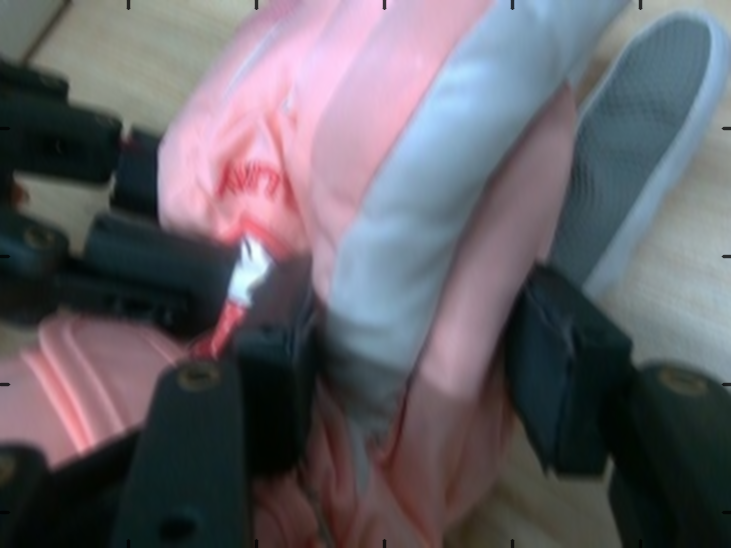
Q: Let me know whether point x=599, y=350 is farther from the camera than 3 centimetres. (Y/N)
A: Y
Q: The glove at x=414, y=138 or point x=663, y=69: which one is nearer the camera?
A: The glove at x=414, y=138 is nearer.
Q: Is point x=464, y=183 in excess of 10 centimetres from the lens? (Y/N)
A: N
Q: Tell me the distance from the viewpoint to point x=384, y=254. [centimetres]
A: I'd say 7.3 centimetres.
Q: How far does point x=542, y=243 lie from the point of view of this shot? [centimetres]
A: Maybe 8.4 centimetres.
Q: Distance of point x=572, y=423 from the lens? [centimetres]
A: Approximately 7.4 centimetres.
